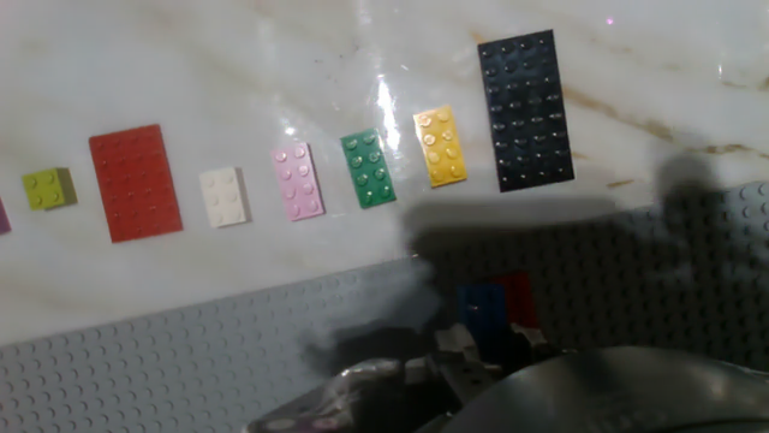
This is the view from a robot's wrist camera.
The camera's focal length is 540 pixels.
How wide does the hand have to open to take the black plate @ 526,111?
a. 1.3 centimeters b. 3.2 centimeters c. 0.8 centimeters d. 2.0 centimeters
b. 3.2 centimeters
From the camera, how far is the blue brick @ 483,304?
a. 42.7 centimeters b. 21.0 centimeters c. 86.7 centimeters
b. 21.0 centimeters
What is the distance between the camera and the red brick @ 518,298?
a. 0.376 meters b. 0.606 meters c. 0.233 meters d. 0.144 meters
c. 0.233 meters
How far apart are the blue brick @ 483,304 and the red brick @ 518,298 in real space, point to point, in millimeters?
30 millimeters
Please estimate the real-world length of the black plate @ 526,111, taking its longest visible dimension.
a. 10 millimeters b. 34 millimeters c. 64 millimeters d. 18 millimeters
c. 64 millimeters
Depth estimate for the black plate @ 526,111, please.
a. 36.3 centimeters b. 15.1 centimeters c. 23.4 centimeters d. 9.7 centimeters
c. 23.4 centimeters
